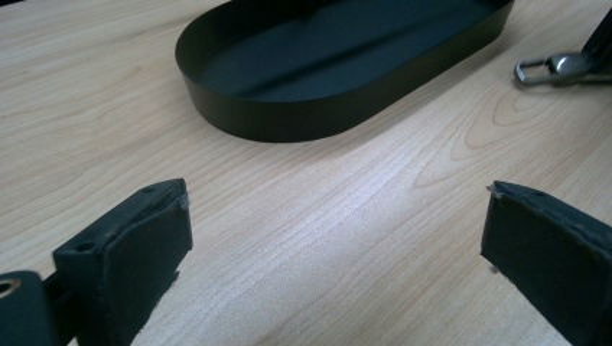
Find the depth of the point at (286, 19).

28.6 centimeters

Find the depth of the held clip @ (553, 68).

21.0 centimeters

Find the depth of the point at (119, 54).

26.8 centimeters

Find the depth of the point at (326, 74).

23.2 centimeters

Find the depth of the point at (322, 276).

13.8 centimeters

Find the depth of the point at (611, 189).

15.9 centimeters

